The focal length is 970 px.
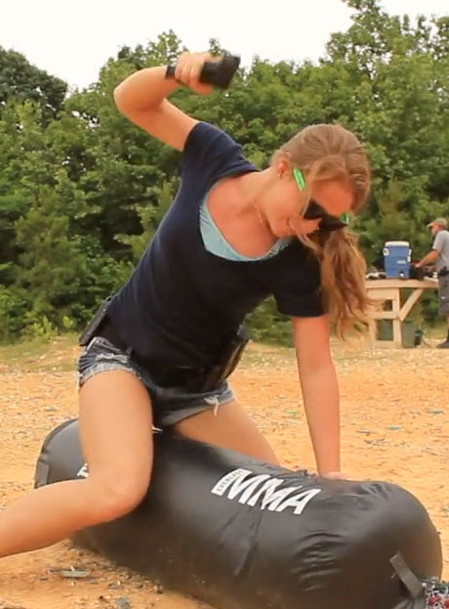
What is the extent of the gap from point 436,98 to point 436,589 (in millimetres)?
18327

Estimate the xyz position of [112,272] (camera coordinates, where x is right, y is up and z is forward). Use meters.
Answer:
(-1.79, 0.52, 15.49)

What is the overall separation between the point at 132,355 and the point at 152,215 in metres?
12.2

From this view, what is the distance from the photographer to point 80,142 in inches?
662

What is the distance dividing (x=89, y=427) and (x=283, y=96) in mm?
15375

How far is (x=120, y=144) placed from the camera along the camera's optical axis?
16.4 metres

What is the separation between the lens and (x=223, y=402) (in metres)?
3.09

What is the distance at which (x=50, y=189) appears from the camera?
1561 cm

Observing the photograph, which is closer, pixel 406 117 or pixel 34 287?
pixel 34 287

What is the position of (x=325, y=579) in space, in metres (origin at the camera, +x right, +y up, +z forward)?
(0.24, -0.65, 2.28)

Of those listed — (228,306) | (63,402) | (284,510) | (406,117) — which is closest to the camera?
(284,510)

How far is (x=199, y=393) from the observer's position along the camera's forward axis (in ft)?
9.95

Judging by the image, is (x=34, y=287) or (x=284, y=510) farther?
(x=34, y=287)

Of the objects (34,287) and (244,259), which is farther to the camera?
(34,287)

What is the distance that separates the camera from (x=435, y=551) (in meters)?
2.46

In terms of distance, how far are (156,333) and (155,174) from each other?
13440 millimetres

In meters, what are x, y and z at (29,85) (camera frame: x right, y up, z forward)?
(-5.47, 6.14, 27.14)

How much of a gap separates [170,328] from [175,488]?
471mm

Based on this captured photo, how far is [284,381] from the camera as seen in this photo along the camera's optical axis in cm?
799

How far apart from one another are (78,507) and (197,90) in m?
1.20

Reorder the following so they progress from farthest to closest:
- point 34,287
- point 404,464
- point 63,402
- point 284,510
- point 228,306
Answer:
1. point 34,287
2. point 63,402
3. point 404,464
4. point 228,306
5. point 284,510

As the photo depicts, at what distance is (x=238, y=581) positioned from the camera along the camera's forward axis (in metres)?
2.46

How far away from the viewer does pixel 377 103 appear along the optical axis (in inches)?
738
